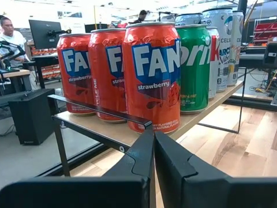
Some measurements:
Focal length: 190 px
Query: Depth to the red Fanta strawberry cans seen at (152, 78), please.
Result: 18.9cm
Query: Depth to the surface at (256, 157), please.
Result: 40.3cm
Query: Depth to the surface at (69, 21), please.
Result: 439.0cm
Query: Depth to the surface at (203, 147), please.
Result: 45.9cm
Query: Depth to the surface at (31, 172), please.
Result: 171.4cm
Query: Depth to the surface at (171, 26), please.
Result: 18.8cm
